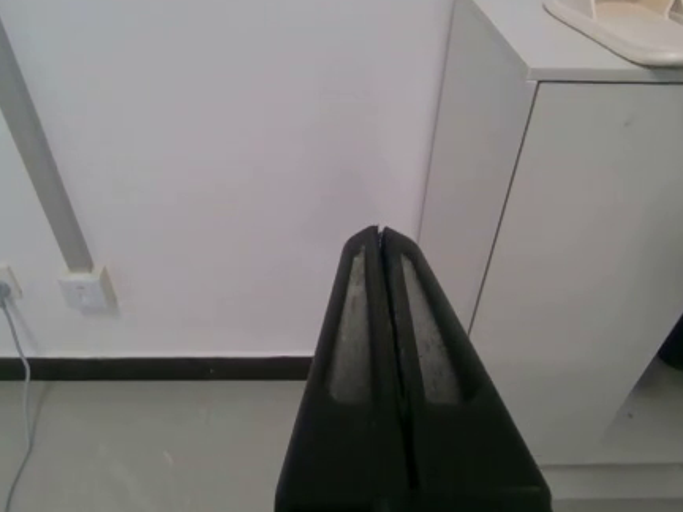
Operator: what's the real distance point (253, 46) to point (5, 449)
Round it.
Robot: I'd say 90 centimetres.
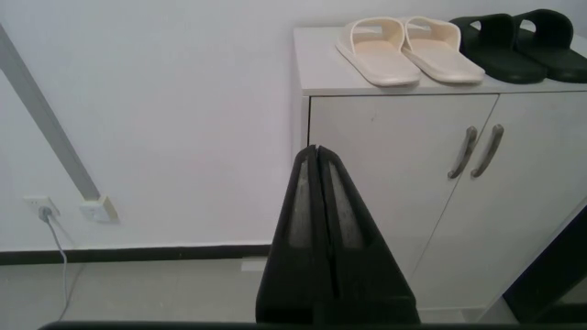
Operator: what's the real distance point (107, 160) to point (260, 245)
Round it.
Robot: I'd say 55 centimetres.
